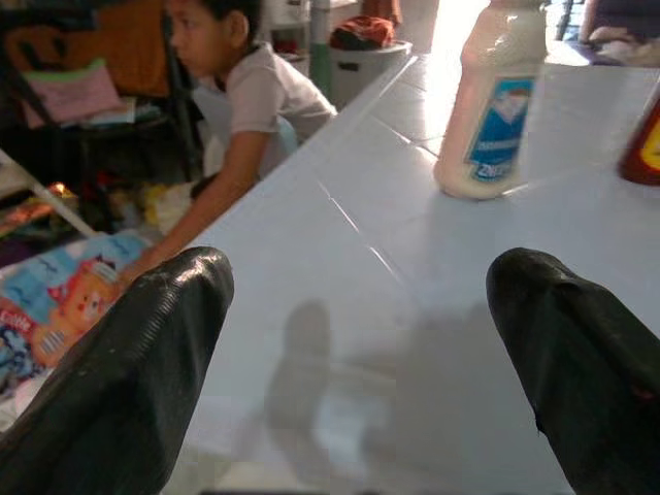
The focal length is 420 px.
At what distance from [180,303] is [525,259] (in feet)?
0.238

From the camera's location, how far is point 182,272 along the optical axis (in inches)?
3.23

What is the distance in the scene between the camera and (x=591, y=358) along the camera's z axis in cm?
6.6

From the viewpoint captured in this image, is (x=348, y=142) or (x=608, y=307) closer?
(x=608, y=307)

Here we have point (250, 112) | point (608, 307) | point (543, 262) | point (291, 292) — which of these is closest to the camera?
point (608, 307)

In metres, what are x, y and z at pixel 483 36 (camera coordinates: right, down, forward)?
(0.088, -0.124, 0.245)

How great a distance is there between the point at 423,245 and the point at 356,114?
26.8cm

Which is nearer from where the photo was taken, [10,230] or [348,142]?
[348,142]

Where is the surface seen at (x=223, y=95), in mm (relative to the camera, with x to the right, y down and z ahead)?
(-249, -346, 949)

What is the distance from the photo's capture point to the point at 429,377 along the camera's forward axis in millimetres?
174

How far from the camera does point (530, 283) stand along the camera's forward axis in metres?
0.085

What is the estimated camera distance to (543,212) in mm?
288

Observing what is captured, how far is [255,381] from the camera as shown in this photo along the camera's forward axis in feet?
0.565

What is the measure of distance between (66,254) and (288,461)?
95.8 cm

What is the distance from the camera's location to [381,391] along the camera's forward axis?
168 mm

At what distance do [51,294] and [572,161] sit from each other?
39.02 inches

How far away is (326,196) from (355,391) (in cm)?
16.9

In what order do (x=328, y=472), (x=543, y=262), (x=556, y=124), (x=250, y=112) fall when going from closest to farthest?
(x=543, y=262) → (x=328, y=472) → (x=556, y=124) → (x=250, y=112)

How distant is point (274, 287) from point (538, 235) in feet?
0.552

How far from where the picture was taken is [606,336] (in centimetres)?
6.4

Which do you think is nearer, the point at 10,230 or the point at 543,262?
the point at 543,262

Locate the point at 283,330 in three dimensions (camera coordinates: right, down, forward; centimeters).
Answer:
(-2.3, 3.8, 19.6)

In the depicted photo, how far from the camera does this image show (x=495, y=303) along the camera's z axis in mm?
101
